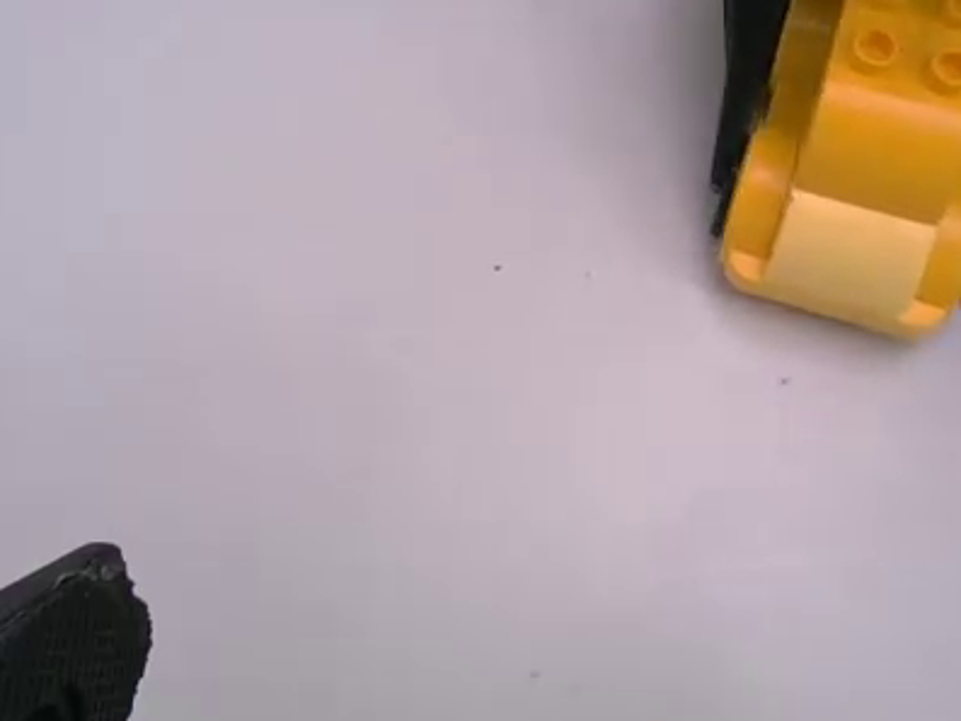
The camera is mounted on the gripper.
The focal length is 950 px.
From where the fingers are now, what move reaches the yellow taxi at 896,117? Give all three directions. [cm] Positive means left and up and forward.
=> -6.2, +1.4, +11.5
